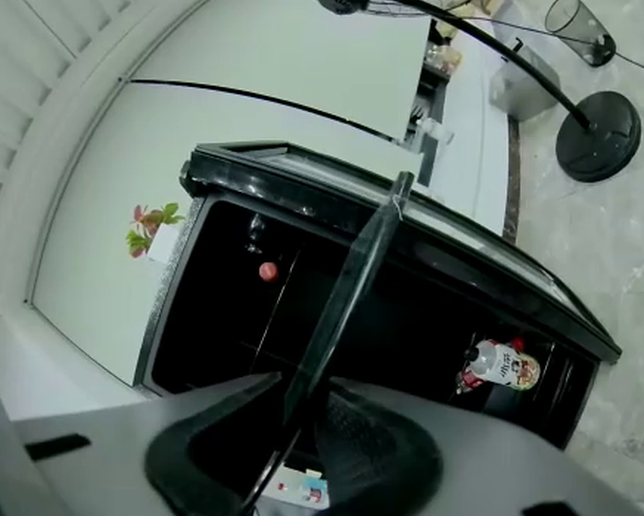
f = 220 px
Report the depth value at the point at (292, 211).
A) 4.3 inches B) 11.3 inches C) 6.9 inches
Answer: B
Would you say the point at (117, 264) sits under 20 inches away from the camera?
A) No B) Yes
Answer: A
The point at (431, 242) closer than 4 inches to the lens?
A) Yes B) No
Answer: B
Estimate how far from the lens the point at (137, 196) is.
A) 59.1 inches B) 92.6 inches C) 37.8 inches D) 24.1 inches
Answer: C
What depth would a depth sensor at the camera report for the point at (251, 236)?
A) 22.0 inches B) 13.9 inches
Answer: B
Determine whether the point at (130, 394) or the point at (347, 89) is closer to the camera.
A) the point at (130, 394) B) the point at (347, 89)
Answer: A
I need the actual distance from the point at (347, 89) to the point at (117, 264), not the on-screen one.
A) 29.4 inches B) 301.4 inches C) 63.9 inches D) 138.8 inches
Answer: C
